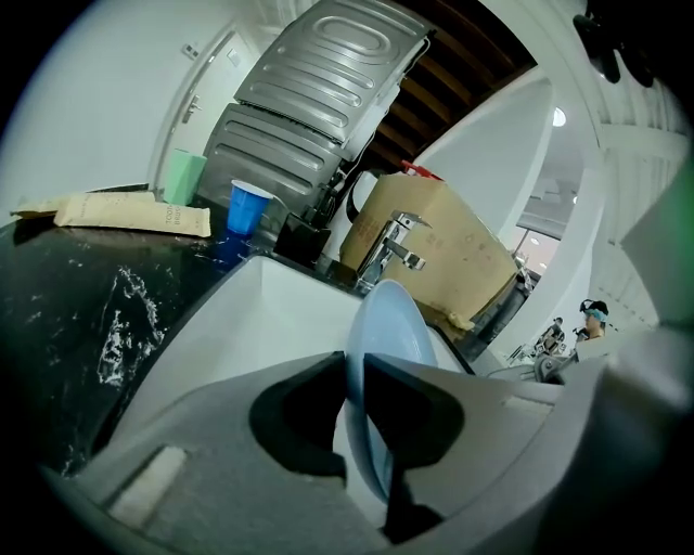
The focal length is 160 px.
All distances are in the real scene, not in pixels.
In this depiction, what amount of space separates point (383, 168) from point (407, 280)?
2163mm

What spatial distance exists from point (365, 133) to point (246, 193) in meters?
0.55

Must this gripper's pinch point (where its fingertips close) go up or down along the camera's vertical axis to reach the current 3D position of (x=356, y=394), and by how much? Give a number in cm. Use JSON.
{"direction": "down", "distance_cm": 2.7}

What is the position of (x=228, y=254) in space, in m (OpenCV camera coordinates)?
(-0.160, -0.025, 0.187)

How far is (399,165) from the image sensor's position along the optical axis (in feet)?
6.00

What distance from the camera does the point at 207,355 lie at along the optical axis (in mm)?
127

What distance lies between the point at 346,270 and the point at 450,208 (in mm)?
301

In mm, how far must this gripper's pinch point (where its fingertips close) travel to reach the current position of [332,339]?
245

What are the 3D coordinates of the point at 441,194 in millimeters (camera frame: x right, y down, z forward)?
(220, -187, 338)

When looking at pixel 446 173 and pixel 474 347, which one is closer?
pixel 474 347

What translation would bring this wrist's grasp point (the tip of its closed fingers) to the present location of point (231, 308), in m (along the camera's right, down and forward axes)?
(-0.158, -0.008, 0.070)

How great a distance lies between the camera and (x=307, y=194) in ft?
1.79

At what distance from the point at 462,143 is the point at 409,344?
1.84 metres

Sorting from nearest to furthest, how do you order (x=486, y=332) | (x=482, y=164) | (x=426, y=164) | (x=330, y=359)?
(x=330, y=359)
(x=482, y=164)
(x=486, y=332)
(x=426, y=164)

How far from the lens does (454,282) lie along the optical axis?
1.537 feet

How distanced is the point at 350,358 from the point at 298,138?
2.135 feet

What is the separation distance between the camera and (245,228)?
0.25m

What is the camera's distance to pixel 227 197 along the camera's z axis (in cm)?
50.0

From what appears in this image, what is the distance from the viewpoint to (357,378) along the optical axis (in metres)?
0.10

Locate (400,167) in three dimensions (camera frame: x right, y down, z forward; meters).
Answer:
(0.655, -1.355, 1.838)

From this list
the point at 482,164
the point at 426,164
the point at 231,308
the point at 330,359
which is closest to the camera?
the point at 330,359

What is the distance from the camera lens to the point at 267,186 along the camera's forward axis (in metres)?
0.51

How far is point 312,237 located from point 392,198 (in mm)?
375

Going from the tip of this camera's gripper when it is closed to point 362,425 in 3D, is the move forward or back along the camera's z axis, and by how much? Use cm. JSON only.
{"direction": "back", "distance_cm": 3.0}

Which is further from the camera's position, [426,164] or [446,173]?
[426,164]

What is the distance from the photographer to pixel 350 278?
0.35 meters

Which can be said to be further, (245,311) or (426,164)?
(426,164)
